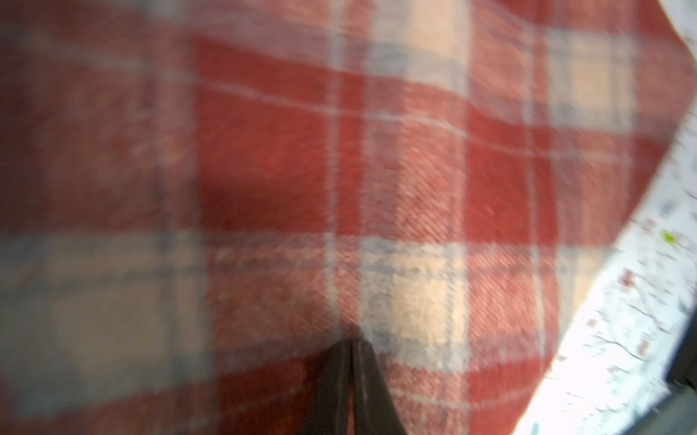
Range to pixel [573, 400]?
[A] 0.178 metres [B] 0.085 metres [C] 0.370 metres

A

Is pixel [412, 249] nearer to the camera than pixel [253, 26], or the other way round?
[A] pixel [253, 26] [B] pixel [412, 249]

A

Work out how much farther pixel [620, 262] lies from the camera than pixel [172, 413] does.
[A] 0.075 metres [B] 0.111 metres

B

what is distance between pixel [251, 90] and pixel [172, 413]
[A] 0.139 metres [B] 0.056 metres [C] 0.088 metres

C

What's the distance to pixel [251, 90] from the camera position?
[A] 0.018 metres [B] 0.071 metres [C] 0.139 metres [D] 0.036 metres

B

